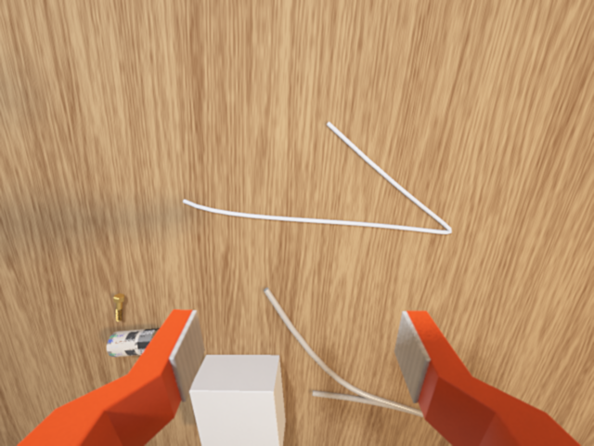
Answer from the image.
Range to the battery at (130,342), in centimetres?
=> 28.6 cm
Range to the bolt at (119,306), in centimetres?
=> 29.2 cm
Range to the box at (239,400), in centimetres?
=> 26.8 cm
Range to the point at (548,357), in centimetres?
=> 28.6 cm
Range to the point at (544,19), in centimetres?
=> 19.8 cm
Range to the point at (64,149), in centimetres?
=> 25.0 cm
